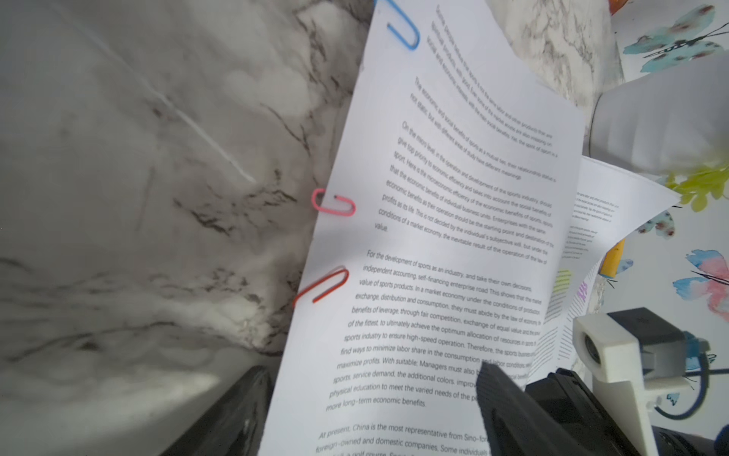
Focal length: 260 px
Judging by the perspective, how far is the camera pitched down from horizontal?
52°

